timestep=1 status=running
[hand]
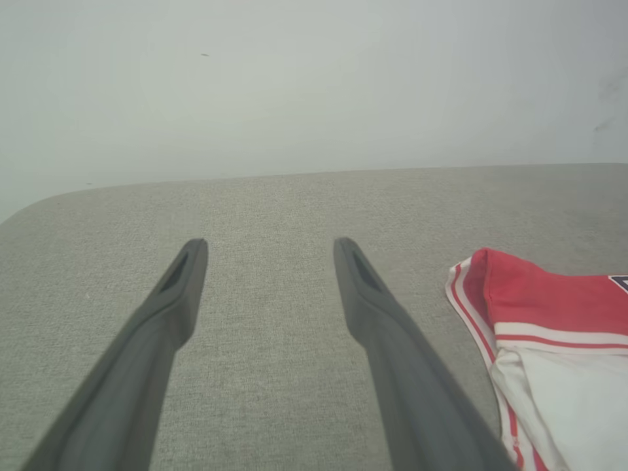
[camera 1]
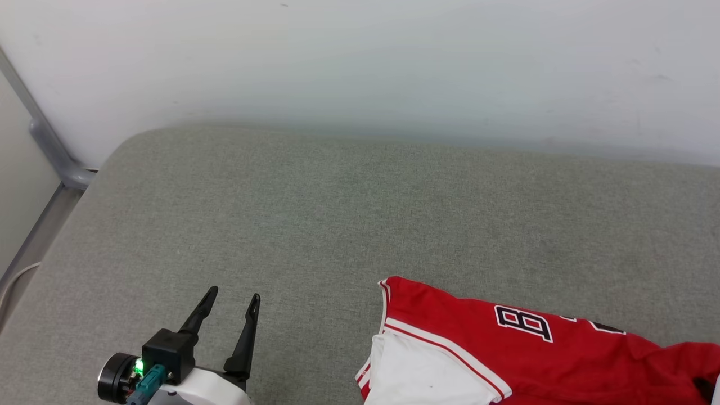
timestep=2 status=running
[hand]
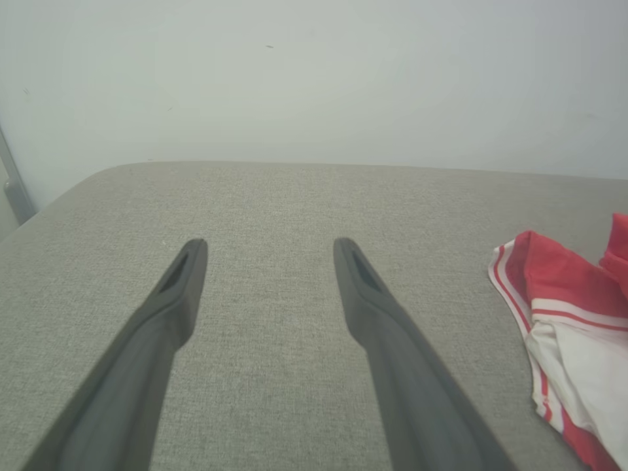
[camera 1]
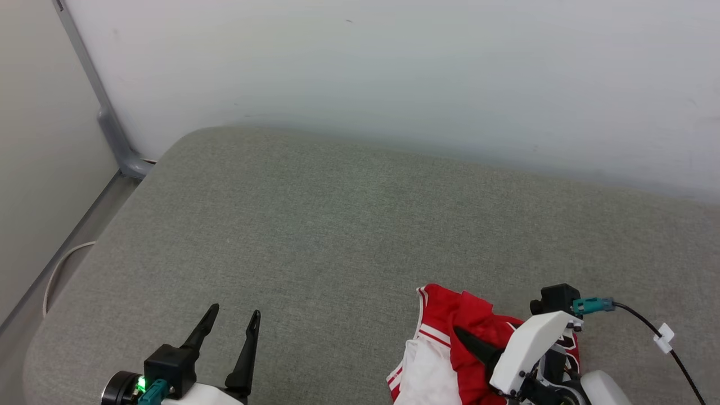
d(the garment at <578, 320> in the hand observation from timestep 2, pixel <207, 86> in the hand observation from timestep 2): 64.8 centimetres
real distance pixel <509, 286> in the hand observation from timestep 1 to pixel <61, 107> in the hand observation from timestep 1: 71.6 centimetres
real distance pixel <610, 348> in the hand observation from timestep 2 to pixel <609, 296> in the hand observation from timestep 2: 3.8 centimetres
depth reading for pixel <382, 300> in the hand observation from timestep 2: 8.2 centimetres
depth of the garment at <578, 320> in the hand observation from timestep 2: 24.0 centimetres
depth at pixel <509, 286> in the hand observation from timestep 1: 23.8 centimetres
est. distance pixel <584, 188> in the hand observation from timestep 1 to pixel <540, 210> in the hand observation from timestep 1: 12.5 centimetres
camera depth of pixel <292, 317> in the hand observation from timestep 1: 25.1 centimetres
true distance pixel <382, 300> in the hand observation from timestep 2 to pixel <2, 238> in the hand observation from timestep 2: 94.0 centimetres
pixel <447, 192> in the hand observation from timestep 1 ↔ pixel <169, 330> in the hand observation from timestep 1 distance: 42.1 centimetres
